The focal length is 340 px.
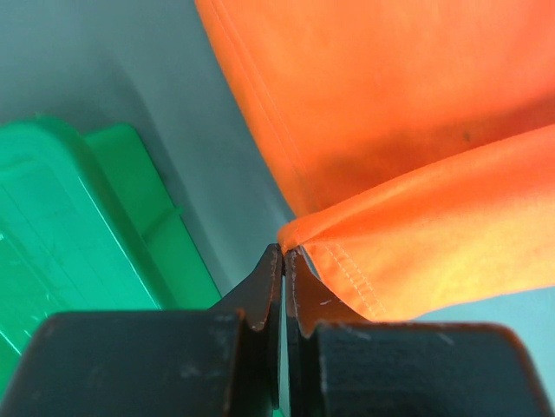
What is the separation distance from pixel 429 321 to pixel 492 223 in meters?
0.07

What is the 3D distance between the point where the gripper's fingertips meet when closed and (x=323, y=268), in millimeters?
32

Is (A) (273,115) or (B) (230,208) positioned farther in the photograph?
(B) (230,208)

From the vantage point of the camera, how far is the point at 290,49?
142 mm

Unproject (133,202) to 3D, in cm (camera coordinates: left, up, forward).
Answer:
(6.8, 0.3, 15.5)

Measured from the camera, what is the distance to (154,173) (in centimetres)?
17.8

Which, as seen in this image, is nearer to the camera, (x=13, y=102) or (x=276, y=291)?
(x=276, y=291)

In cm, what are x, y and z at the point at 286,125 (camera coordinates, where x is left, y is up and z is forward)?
(-0.2, 3.9, 15.7)

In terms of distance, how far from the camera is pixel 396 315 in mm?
188

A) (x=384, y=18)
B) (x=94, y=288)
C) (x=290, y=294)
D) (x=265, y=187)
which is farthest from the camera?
(x=94, y=288)

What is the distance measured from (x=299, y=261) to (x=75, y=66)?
147 millimetres

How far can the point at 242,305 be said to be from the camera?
82mm

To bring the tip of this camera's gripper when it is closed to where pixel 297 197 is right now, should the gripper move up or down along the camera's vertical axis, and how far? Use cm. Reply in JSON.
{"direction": "up", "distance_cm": 2.5}

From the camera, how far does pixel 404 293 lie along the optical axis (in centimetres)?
18.0

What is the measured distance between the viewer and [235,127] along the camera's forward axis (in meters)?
0.16

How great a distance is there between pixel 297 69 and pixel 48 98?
0.439 feet

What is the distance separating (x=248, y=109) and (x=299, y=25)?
4.1 cm

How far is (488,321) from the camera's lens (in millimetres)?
189

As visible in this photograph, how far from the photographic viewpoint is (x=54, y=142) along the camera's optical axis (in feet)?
0.38

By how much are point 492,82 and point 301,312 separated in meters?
0.12

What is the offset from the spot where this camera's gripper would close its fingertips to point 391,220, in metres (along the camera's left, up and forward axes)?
(-0.049, 0.014, 0.005)

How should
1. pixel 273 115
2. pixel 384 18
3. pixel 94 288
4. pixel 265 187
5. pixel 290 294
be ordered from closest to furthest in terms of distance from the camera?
1. pixel 290 294
2. pixel 384 18
3. pixel 273 115
4. pixel 265 187
5. pixel 94 288

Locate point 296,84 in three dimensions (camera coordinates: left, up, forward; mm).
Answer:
(-6, 54, 148)

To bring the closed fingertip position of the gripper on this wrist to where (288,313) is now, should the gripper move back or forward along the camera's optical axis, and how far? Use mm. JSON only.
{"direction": "back", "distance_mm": 71}

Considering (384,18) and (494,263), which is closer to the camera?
(384,18)

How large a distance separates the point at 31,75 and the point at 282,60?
132 mm

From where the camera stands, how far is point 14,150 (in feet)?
0.40
